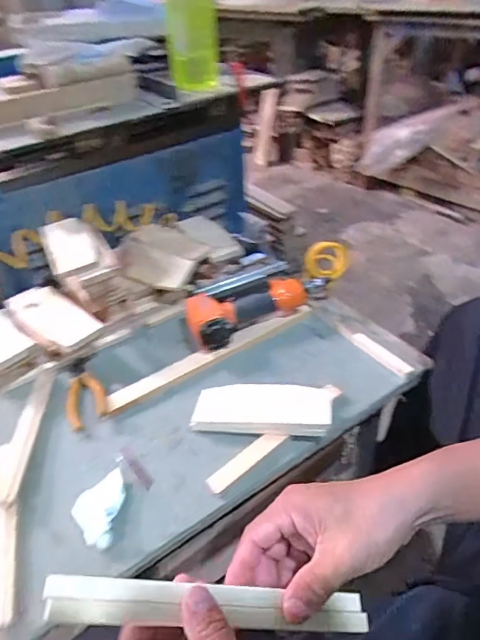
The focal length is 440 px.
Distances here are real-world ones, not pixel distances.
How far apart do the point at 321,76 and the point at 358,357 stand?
6.580ft

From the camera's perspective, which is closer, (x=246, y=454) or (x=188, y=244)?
(x=246, y=454)

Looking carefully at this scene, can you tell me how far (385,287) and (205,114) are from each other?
964mm

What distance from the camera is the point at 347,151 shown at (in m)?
2.16

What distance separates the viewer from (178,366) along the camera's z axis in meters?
0.70

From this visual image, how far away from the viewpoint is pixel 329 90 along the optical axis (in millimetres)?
2187

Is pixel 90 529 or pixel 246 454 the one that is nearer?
pixel 90 529

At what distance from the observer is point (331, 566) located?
0.31 metres

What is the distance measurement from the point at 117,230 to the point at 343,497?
2.549ft

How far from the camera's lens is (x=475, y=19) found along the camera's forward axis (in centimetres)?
139.5

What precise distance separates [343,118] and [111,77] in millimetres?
1487

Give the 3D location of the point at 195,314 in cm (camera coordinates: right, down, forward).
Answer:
(-7.0, -0.9, 70.0)

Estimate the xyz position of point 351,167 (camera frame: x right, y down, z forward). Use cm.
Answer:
(56.1, -76.6, 222.0)

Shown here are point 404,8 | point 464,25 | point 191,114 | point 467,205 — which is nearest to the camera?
point 191,114

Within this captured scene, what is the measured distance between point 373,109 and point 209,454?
194.1 centimetres

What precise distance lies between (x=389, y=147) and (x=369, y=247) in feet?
1.35

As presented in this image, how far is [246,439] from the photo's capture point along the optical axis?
597mm

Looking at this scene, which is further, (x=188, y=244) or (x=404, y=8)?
(x=404, y=8)

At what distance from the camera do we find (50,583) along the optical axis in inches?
10.96

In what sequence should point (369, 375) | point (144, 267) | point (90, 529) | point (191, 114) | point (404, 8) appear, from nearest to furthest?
1. point (90, 529)
2. point (369, 375)
3. point (144, 267)
4. point (191, 114)
5. point (404, 8)

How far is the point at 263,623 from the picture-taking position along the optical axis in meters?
0.31

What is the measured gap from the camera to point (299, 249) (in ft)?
5.28

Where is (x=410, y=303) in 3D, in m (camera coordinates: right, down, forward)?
(0.595, -0.057, 1.543)
